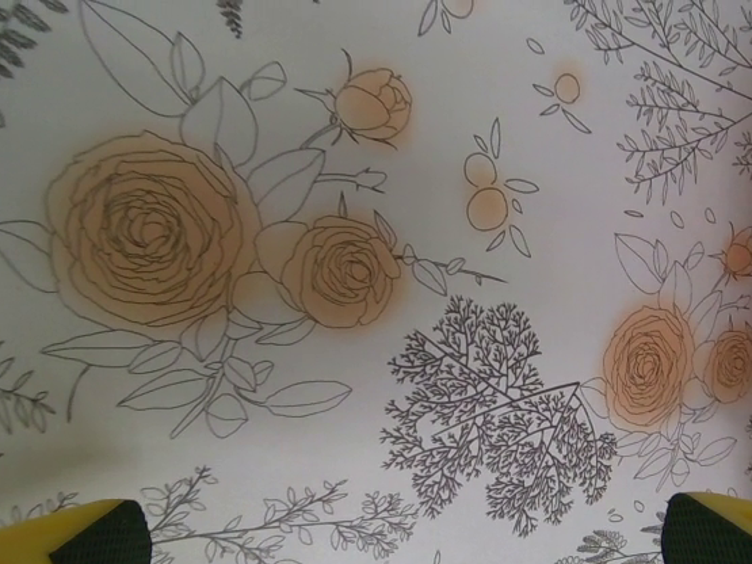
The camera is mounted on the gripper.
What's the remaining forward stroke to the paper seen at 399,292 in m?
0.052
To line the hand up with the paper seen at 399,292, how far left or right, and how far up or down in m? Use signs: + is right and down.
[-0.001, -0.022]
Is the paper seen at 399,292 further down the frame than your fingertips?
no
